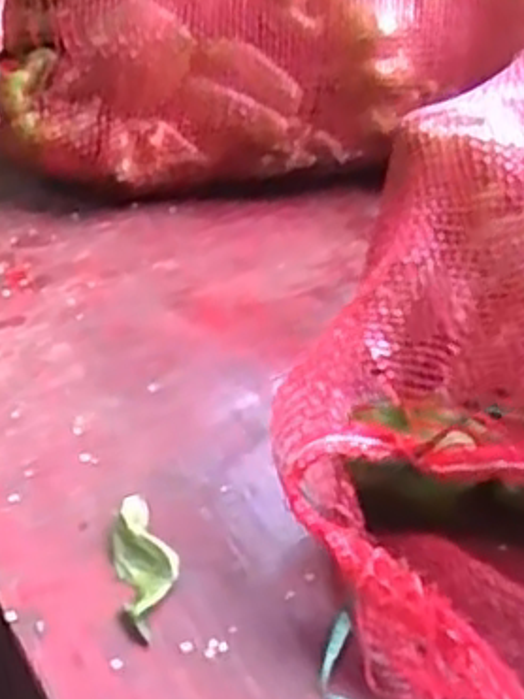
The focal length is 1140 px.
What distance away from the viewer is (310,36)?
89.6cm

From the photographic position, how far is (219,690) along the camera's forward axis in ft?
1.750

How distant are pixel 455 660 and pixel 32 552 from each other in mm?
228

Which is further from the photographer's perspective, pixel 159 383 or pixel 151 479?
pixel 159 383

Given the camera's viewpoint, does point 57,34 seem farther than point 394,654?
Yes

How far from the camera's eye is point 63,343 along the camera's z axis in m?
0.767

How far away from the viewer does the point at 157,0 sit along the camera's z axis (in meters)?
0.863

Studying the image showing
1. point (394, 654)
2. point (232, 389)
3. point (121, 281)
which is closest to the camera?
point (394, 654)

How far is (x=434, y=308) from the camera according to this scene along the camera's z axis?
586mm

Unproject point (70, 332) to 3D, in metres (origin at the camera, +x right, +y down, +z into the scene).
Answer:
(-0.131, -0.012, 0.780)

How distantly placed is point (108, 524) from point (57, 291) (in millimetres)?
253

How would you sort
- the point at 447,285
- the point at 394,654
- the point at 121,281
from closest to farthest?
the point at 394,654 < the point at 447,285 < the point at 121,281

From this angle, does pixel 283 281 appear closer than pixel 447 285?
No

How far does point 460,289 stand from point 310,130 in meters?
0.369

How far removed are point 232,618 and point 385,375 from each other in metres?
0.143

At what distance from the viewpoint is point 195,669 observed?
1.782ft

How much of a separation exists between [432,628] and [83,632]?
17.1 centimetres

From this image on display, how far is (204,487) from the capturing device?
64.3 cm

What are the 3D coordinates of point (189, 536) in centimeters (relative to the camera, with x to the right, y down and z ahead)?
(-3.9, 10.0, 61.2)

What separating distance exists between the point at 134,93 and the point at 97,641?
0.474 metres

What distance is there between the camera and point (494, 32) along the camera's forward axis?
0.925 metres

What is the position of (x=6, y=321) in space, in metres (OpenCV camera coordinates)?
(-0.176, -0.019, 0.787)

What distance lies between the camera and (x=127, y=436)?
26.95 inches
